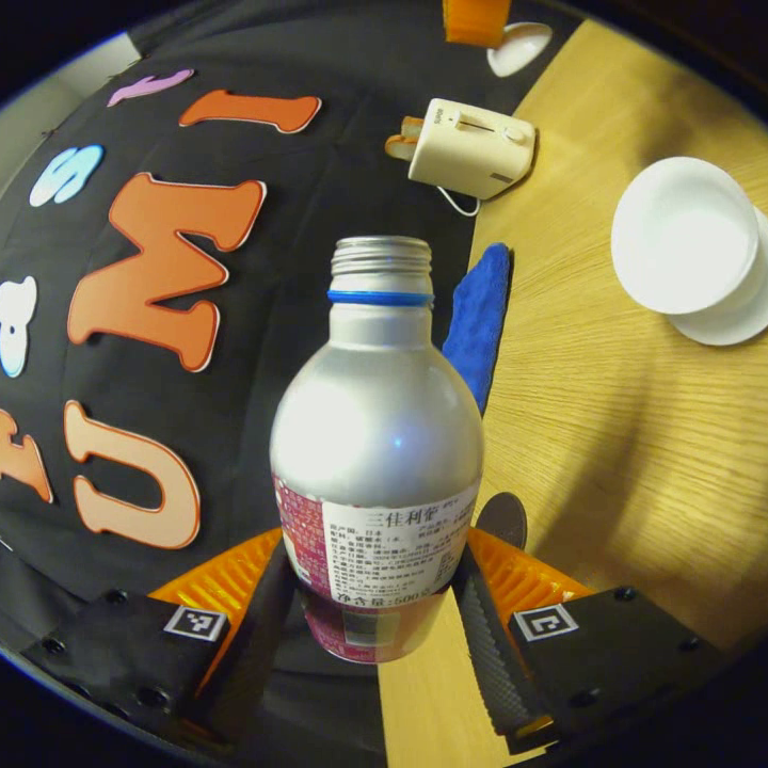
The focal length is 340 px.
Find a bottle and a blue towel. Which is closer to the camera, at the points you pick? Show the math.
Bottle: at (378, 441), depth: about 7.6 cm
Blue towel: at (481, 291), depth: about 41.0 cm
Compare the depths: 7.6 < 41.0
Closer to the camera: bottle
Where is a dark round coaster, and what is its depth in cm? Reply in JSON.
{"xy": [500, 521], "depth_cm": 24.8}
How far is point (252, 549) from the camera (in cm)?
11.2
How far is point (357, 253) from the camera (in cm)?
8.2
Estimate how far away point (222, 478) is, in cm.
50.3
